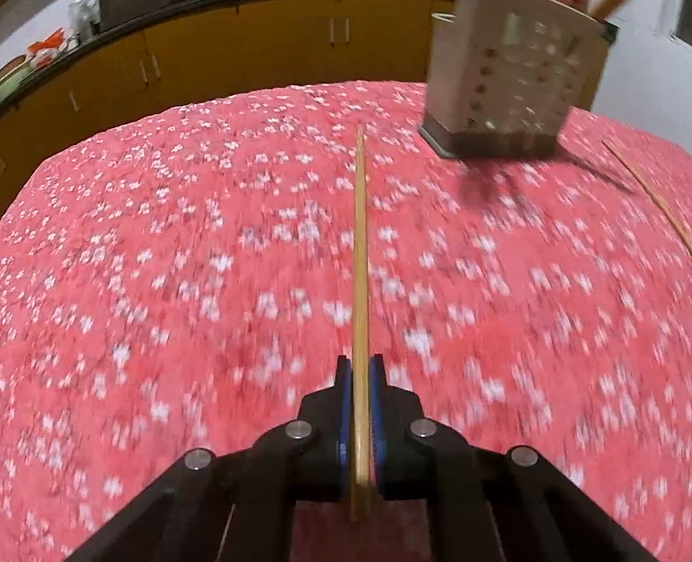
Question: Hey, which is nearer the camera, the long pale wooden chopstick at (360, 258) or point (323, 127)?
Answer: The long pale wooden chopstick at (360, 258)

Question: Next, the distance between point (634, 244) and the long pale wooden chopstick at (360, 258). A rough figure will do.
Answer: 224 mm

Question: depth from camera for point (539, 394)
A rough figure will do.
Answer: 122 mm

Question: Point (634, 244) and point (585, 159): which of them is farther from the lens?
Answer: Point (585, 159)

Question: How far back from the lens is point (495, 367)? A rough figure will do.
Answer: 131 mm

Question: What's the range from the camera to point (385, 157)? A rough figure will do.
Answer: 229 mm

